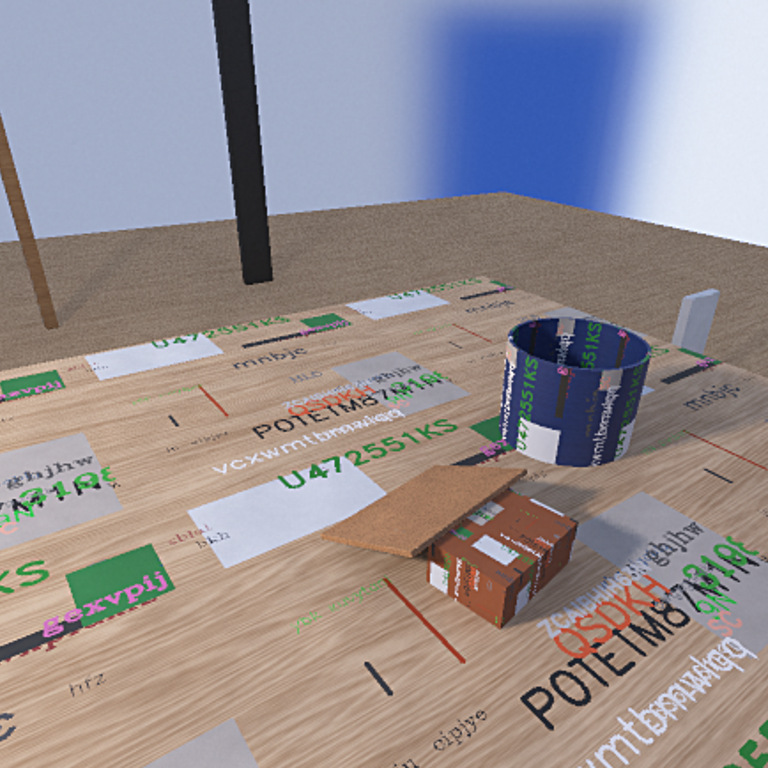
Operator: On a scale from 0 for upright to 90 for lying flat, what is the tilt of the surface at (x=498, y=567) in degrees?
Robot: About 90 deg.
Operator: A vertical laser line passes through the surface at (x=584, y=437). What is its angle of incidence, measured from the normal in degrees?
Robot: About 89 deg.
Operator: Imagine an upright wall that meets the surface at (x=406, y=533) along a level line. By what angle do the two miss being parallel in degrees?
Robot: About 67 deg.
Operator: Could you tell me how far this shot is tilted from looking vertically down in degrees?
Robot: About 64 deg.
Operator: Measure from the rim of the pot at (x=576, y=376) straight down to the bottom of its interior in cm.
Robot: About 9 centimeters.
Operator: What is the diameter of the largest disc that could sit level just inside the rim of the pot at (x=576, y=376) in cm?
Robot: About 12 centimeters.
